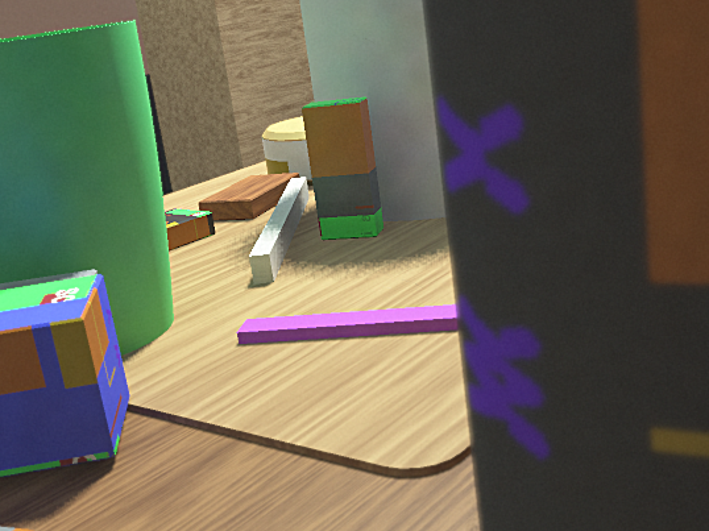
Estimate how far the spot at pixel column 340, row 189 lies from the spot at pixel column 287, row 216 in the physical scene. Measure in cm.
3.4cm
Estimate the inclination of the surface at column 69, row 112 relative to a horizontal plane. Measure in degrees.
88°
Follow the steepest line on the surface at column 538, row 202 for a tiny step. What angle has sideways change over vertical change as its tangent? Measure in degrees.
0°
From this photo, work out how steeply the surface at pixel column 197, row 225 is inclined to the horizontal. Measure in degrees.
89°
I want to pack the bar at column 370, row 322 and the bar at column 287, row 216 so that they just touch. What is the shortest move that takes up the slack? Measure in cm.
5.9cm
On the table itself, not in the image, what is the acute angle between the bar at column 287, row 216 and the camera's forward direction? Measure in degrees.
5°
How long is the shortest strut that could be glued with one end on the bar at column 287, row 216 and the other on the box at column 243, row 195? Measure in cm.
0.5cm
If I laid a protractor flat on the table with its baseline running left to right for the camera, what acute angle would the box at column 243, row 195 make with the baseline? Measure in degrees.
69°
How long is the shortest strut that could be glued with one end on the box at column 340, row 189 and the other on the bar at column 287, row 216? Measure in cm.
1.6cm
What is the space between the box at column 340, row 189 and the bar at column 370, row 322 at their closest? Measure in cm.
11.8cm
